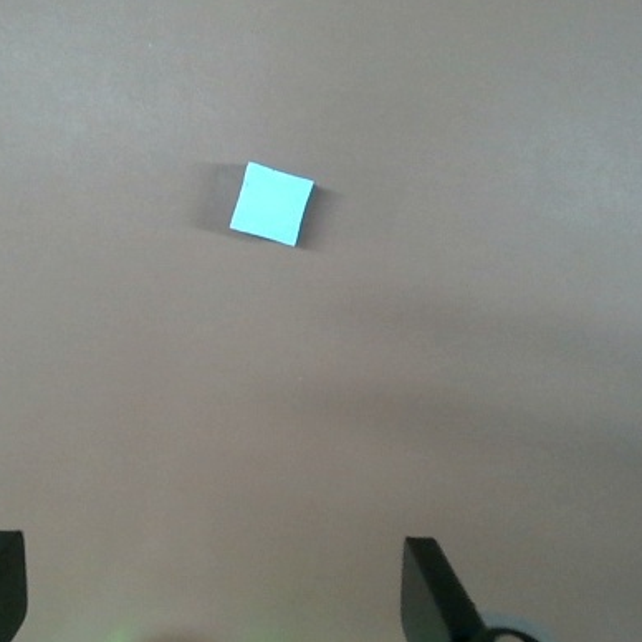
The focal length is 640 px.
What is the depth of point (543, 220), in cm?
61.8
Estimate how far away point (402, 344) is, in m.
0.645
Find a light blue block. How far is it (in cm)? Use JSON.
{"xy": [273, 199], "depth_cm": 55.5}
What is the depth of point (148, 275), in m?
0.635
